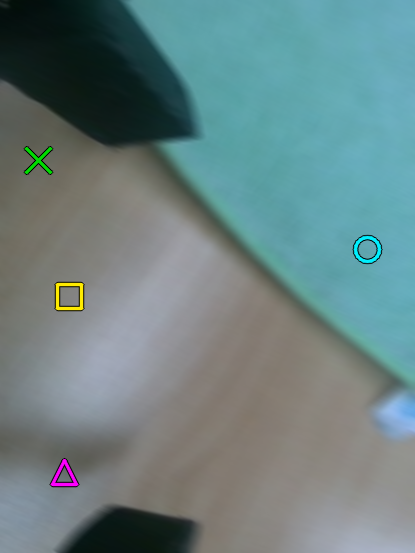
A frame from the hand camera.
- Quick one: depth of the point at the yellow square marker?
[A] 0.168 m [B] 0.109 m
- [B]
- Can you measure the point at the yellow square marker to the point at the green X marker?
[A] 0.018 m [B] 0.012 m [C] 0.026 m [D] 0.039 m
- [D]
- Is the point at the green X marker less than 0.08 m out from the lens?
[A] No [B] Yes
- [A]
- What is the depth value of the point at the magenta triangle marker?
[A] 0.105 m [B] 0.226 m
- [A]
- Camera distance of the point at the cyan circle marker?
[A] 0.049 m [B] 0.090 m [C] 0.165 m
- [C]
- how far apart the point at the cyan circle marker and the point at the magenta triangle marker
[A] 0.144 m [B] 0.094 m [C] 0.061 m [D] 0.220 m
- [A]
